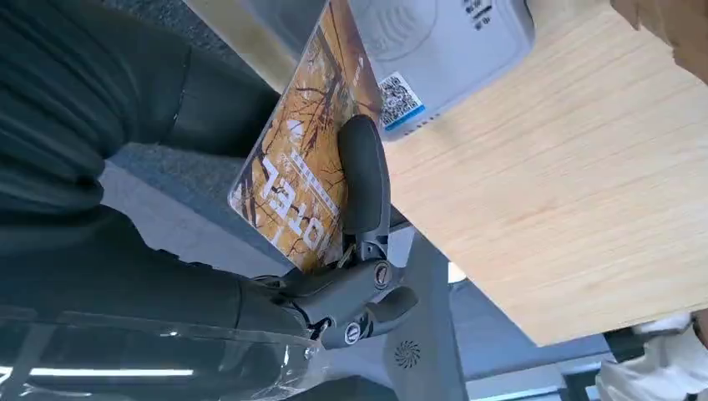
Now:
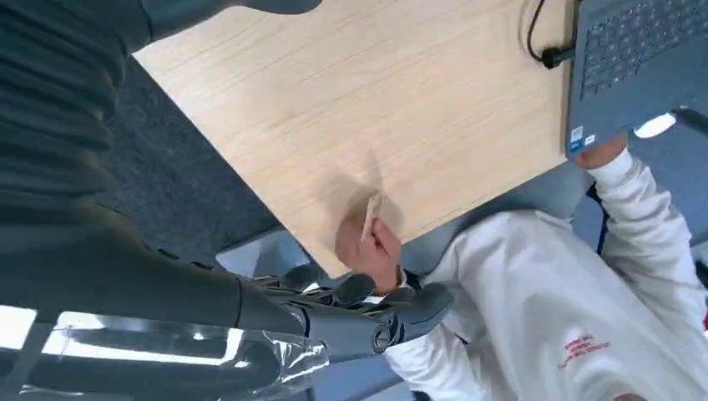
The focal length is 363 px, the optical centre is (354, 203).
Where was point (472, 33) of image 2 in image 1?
out of view
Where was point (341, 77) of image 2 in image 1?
[631, 162]
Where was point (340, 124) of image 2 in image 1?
[605, 214]
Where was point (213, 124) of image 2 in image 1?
[432, 225]
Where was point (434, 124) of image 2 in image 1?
out of view
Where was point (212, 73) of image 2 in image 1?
[443, 177]
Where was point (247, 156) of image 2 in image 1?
[466, 251]
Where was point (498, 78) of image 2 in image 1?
out of view
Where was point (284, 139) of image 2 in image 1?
[519, 233]
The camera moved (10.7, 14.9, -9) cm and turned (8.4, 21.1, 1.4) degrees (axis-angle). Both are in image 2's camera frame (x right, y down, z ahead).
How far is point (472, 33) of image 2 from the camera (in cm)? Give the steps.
Match in image 1: out of view, so can't triangulate
Depth ≈ 41.4 cm
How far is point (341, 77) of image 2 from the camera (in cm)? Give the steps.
Match in image 1: (631, 162)
Lens distortion: small
Corrected for the turn = (631, 162) rotated by (-8.4, -21.1, -1.4) degrees = (458, 214)
Parallax in y = 214 - 77 = 137 px
Pixels from centre = 214 - 203 = 11 px
Depth = (focal length · move down - pixels from centre · move ahead) / parallax = (363 · 14.9 - 11 · (-9)) / 137 = (5408.7 - (-99)) / 137 = 5507.7 / 137 = 40.2 cm
